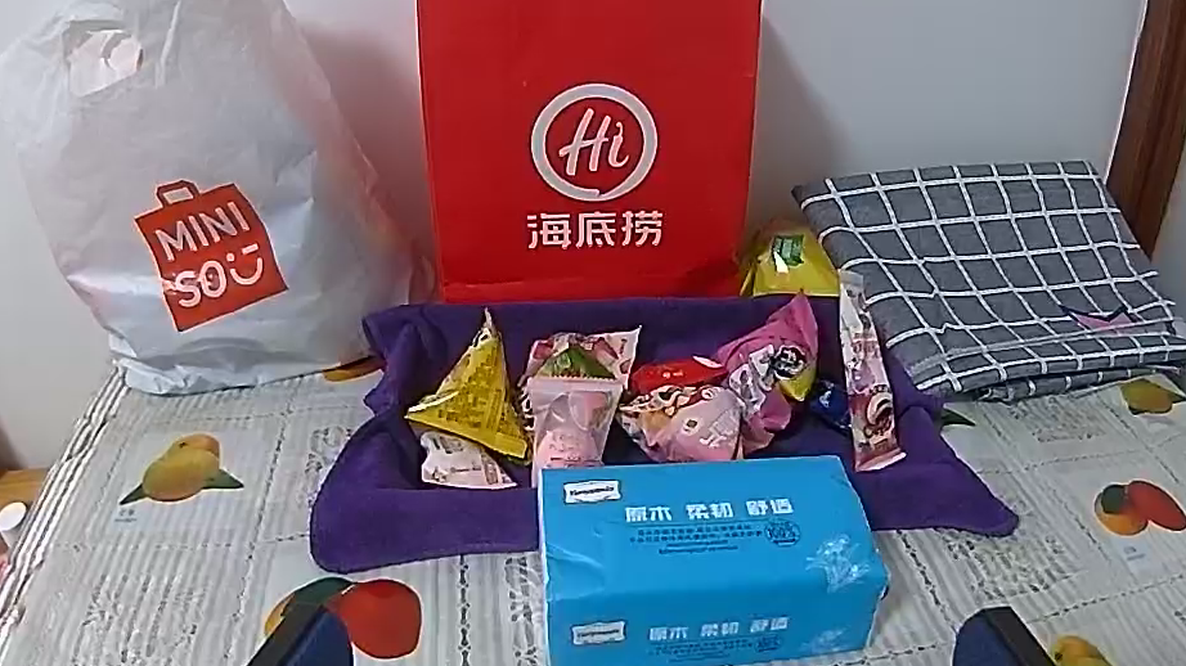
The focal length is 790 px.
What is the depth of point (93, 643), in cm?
32.8
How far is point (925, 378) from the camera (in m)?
0.524
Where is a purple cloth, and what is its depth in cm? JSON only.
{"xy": [377, 514], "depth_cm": 38.8}
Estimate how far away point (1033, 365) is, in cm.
53.5
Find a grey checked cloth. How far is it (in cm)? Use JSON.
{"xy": [1012, 283], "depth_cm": 61.7}
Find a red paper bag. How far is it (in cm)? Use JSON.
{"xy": [584, 91], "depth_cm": 48.5}
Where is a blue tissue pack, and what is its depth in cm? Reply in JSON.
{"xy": [719, 561], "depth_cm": 33.6}
